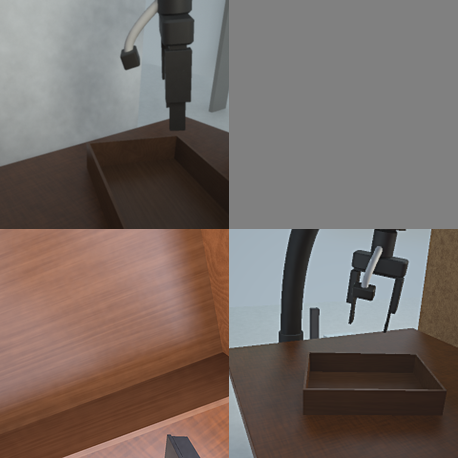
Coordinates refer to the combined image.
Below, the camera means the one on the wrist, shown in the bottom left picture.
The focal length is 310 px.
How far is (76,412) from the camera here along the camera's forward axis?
0.268m

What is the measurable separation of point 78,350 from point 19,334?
50mm

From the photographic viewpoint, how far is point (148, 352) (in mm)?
272

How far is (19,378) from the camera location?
0.835ft

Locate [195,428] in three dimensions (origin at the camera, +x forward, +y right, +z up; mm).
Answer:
(318, 79, -83)

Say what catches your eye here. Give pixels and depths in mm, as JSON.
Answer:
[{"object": "bin", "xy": [63, 335], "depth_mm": 250}]

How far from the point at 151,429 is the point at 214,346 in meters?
0.100

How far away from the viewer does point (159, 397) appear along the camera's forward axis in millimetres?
255

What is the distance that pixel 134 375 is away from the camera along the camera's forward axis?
27.8cm

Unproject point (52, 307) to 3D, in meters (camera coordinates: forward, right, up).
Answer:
(0.239, -0.048, 0.028)

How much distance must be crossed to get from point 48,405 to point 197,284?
0.525 ft

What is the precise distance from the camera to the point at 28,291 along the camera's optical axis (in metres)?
0.231

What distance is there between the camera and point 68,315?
0.802ft

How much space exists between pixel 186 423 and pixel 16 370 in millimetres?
171

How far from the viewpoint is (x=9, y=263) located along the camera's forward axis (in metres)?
0.220
